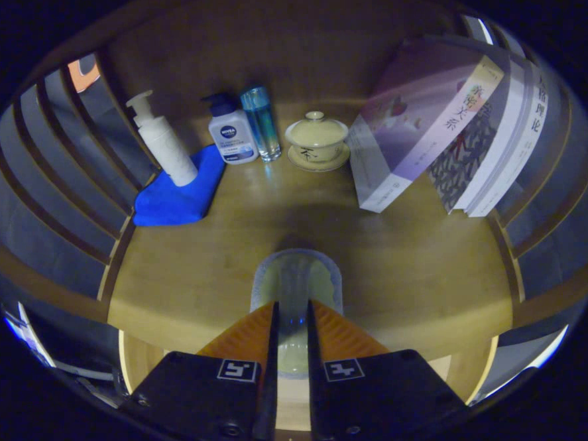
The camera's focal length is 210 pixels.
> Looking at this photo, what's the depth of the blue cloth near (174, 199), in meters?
0.262 meters from the camera.
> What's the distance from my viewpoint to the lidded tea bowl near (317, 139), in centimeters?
Roughly 23.7 centimeters from the viewpoint.
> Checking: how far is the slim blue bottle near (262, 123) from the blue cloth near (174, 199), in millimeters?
~168 millimeters
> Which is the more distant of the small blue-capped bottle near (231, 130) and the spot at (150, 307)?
The small blue-capped bottle near (231, 130) is more distant.
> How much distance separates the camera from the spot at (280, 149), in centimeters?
31.2 centimeters from the camera.
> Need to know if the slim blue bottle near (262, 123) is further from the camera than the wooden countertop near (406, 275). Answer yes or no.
yes
